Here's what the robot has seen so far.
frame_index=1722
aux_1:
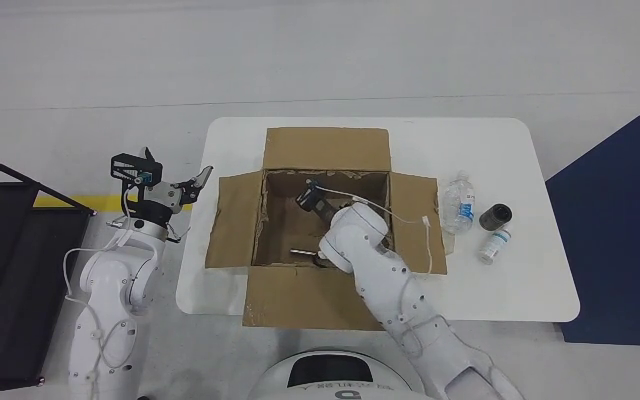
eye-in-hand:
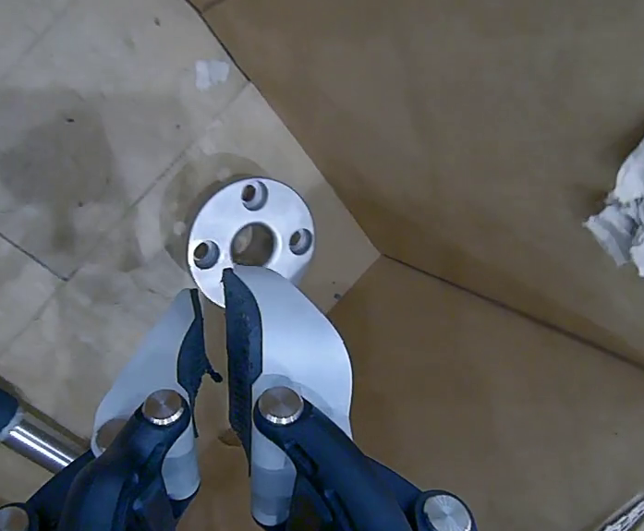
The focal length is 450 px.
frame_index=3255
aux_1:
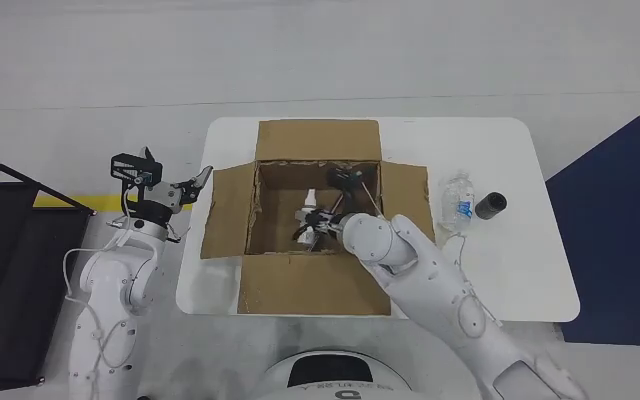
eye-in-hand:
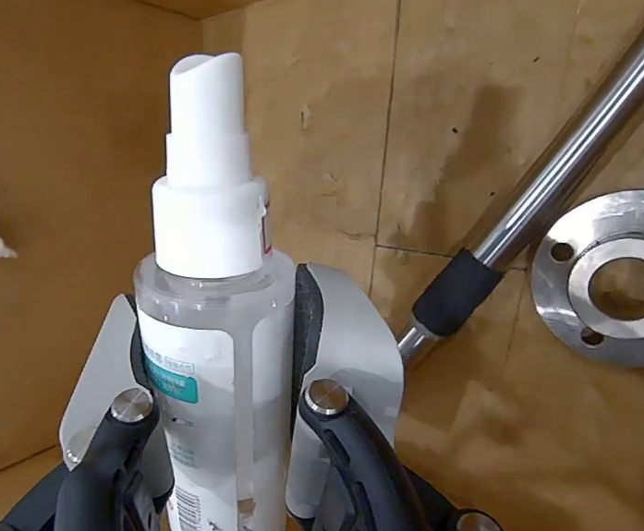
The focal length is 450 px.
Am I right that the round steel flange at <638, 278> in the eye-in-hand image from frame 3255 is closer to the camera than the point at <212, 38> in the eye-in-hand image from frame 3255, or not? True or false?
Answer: True
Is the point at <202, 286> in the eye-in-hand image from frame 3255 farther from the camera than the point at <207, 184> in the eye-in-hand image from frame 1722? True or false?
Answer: False
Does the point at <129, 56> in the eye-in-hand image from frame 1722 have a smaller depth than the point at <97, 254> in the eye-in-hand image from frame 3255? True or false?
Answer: True
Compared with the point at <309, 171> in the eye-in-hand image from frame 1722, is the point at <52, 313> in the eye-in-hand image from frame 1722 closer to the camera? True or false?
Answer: True
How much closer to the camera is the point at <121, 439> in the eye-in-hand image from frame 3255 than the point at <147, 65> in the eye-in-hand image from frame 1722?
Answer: 9.0 cm
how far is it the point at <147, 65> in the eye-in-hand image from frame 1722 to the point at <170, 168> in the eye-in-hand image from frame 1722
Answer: 3.9 cm
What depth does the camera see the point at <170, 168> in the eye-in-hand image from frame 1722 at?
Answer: 17.8 cm
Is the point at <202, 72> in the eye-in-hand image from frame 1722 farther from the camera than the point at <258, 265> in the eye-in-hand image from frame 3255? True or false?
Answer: True
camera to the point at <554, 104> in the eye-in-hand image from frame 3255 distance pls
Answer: 16.2 cm
